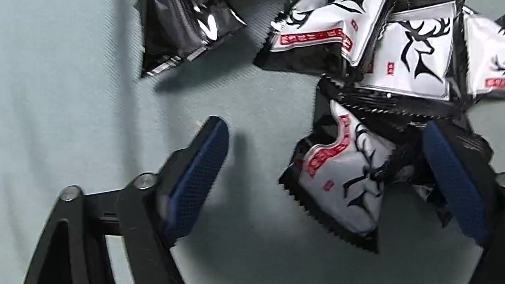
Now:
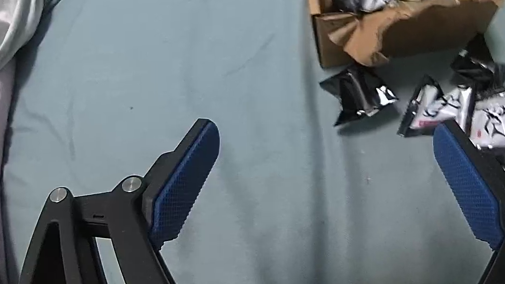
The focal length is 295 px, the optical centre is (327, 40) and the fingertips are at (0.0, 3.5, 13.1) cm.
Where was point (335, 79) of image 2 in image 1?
[141, 0]
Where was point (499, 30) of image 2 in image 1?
out of view
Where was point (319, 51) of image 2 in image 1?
out of view
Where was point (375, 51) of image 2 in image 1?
out of view
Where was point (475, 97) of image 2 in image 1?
[392, 7]
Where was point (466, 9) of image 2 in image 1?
out of view
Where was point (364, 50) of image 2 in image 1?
out of view
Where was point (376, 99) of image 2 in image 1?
[206, 26]
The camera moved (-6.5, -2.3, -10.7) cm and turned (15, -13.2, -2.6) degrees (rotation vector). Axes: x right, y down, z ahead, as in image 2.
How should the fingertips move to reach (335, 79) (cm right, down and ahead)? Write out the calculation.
In image 1: (141, 0)
Lens distortion: too large to triangulate
Depth ≈ 24.8 cm
Right of the camera = (x - centre x) · depth / focal length = (335 - 327) · 24.8 / 295 = 0.7 cm
Down from the camera = (y - centre y) · depth / focal length = (79 - 40) · 24.8 / 295 = 3.3 cm
Offset = (right, down, depth) - fingertips = (0.7, 3.3, 24.8) - (0.0, 3.5, 13.1) = (0.7, -0.2, 11.7) cm
Between the fingers? no
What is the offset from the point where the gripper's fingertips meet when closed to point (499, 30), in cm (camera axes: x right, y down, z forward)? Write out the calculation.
In image 1: out of view, so can't triangulate
Depth ≈ 29.0 cm
Right of the camera ≈ 19.2 cm
Down from the camera ≈ -1.1 cm
Offset = (right, down, depth) - fingertips = (19.2, -1.1, 29.0) - (0.0, 3.5, 13.1) = (19.2, -4.6, 15.9) cm
Between the fingers? no
